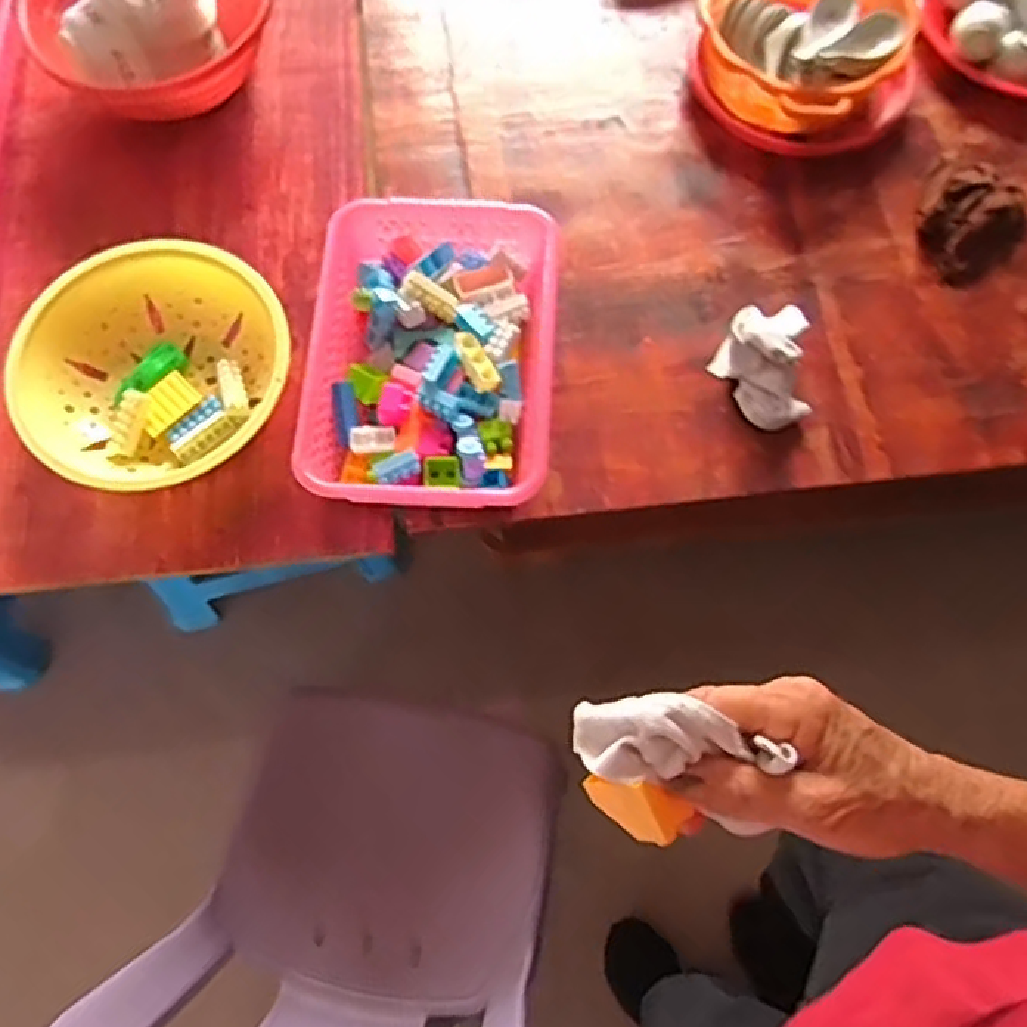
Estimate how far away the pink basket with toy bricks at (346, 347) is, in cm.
81.0
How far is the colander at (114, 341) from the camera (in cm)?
82.0
